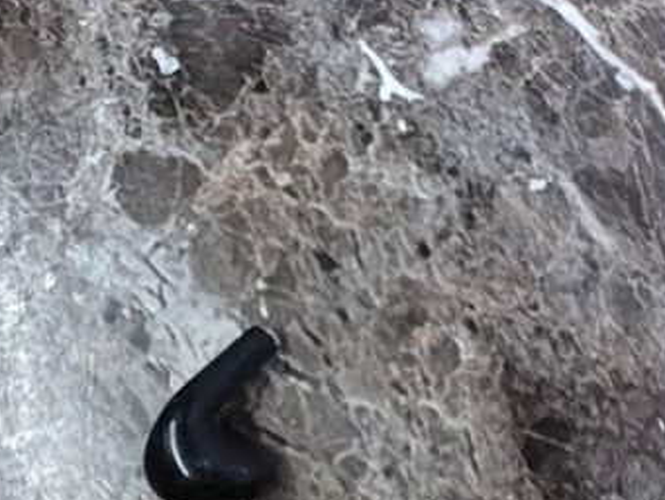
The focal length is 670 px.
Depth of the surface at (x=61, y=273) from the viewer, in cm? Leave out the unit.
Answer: 11.5
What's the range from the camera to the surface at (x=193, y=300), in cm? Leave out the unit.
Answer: 11.4
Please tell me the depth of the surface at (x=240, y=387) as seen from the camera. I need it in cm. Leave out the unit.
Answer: 10.9
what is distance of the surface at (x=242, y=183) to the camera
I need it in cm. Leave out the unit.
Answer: 12.3
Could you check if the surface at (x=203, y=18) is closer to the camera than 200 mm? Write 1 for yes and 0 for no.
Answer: 1
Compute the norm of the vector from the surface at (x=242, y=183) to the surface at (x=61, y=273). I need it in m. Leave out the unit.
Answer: 0.037
